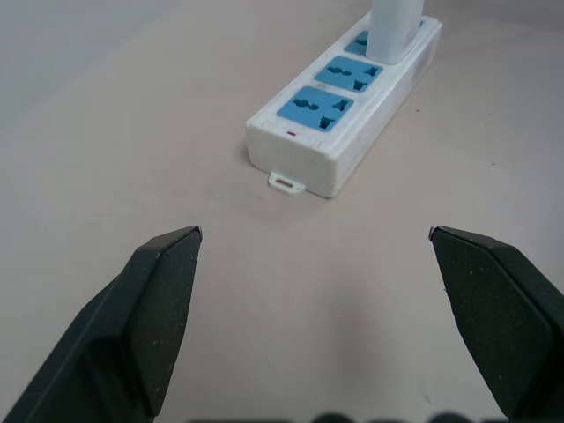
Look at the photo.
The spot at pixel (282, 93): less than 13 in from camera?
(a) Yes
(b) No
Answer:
(a) Yes
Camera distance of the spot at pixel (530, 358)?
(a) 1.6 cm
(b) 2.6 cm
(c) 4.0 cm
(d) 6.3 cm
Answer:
(d) 6.3 cm
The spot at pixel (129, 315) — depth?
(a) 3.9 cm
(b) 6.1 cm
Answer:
(b) 6.1 cm
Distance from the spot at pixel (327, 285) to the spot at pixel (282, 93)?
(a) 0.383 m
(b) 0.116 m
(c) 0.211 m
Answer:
(b) 0.116 m
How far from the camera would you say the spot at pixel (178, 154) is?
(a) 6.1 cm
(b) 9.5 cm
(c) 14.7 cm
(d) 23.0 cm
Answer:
(d) 23.0 cm
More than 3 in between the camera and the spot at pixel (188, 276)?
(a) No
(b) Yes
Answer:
(b) Yes
